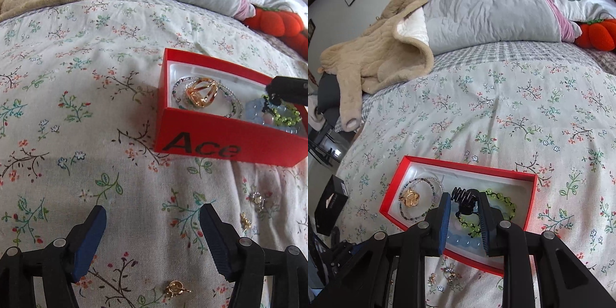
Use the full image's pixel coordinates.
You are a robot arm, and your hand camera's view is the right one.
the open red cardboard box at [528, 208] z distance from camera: 107 millimetres
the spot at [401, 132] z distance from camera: 350 millimetres
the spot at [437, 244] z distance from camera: 64 millimetres
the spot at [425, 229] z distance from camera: 72 millimetres
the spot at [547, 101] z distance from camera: 252 millimetres
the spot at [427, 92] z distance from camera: 397 millimetres
